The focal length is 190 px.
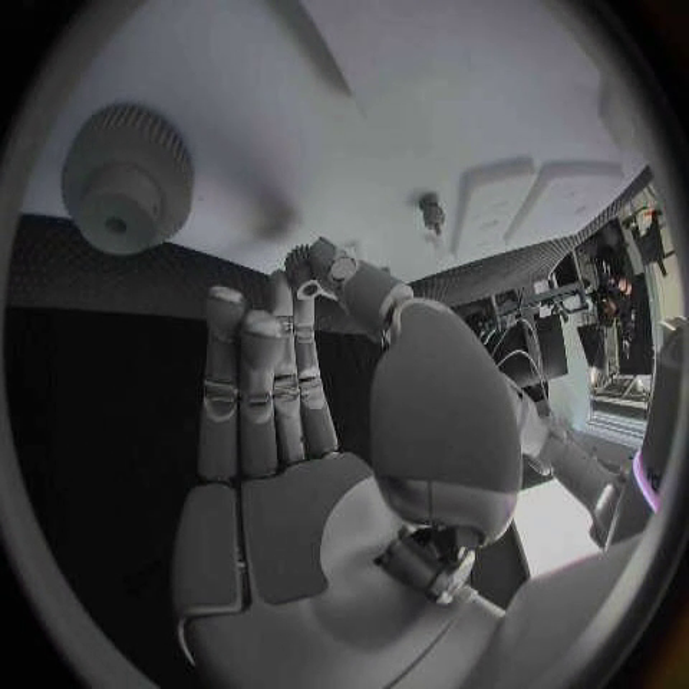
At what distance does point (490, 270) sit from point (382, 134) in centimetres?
32.8

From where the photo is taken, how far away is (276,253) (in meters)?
0.134

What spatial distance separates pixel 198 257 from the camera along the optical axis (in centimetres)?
11.4

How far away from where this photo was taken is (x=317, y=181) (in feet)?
0.279

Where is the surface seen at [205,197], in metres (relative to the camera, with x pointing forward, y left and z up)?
(0.071, 0.066, 0.058)

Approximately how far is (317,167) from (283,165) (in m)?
0.016

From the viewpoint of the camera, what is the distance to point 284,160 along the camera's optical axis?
0.069m

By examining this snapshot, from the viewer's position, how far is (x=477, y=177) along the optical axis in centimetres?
8.3

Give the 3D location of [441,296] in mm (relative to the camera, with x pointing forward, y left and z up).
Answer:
(391, -228, 85)

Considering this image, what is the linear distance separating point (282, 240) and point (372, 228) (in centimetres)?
6.6

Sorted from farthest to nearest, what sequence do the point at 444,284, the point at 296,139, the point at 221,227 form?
the point at 444,284
the point at 221,227
the point at 296,139

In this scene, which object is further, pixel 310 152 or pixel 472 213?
pixel 472 213

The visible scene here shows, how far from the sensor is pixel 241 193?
0.078 metres

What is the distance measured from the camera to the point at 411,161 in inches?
3.10

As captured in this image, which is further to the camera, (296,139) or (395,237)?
(395,237)

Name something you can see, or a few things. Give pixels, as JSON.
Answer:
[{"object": "large gear", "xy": [129, 178]}]

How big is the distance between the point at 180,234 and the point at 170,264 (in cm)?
4.1

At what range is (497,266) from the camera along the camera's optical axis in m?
0.256
